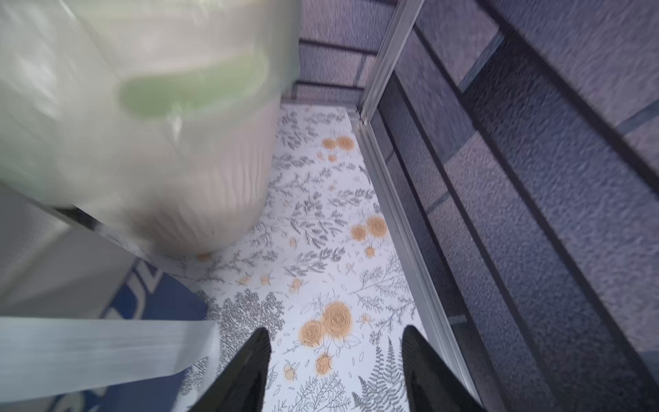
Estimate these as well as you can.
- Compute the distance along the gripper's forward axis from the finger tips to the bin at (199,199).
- 13.7 centimetres
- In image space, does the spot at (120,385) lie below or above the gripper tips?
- below
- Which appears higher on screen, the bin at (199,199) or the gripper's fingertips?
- the bin at (199,199)
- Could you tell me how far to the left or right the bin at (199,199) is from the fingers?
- 12.9 centimetres to the left
